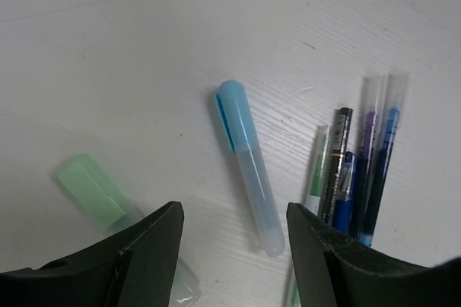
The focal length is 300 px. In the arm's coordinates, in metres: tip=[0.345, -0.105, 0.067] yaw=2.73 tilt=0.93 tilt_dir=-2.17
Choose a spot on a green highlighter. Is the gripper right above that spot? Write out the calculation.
Green highlighter: pixel (80, 175)
Going straight down, the gripper lands at: (217, 201)
Error right in the image ~ -0.082 m
Error up in the image ~ 0.018 m
Image right, in the arm's axes = (cos(yaw), sin(yaw)) = (cos(2.73), sin(2.73)) = (-0.916, 0.400)
Image up, in the arm's axes = (-sin(yaw), cos(yaw)) = (-0.400, -0.916)
Move = error right * image right + error up * image up = -0.082 * (-0.916, 0.400) + 0.018 * (-0.400, -0.916) = (0.068, -0.049) m
Goal = tip + move = (0.345, -0.105) + (0.068, -0.049) = (0.413, -0.154) m
Length of the move = sqrt(0.068**2 + (-0.049)**2) = 0.084 m
Lined up (within 0.02 m)? 0.084 >= 0.02, so no
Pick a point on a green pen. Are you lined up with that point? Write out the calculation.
Green pen: pixel (320, 157)
Going straight down, the gripper lands at: (217, 201)
Error right in the image ~ 0.075 m
Error up in the image ~ 0.031 m
Image right, in the arm's axes = (cos(yaw), sin(yaw)) = (cos(2.73), sin(2.73)) = (-0.916, 0.400)
Image up, in the arm's axes = (-sin(yaw), cos(yaw)) = (-0.400, -0.916)
Move = error right * image right + error up * image up = 0.075 * (-0.916, 0.400) + 0.031 * (-0.400, -0.916) = (-0.081, 0.002) m
Goal = tip + move = (0.345, -0.105) + (-0.081, 0.002) = (0.264, -0.103) m
Length of the move = sqrt((-0.081)**2 + 0.002**2) = 0.081 m
Lined up (within 0.02 m)? 0.081 >= 0.02, so no
